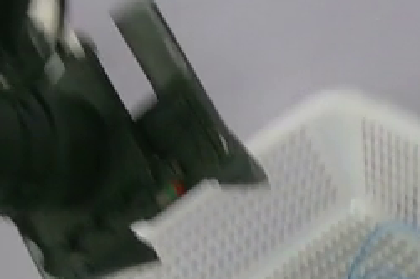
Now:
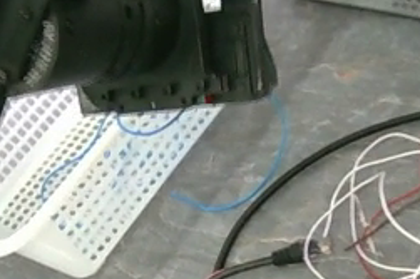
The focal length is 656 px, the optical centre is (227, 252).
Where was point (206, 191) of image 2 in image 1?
out of view
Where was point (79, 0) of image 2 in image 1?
moved
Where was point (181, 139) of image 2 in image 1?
out of view
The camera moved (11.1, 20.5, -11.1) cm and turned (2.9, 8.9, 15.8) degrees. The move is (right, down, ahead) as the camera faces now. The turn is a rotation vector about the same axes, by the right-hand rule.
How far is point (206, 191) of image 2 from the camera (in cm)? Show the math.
Match in image 1: out of view, so can't triangulate
Depth by eye: about 56.2 cm
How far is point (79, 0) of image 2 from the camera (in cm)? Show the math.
Match in image 1: it moved, so can't triangulate
Depth by eye: about 24.9 cm
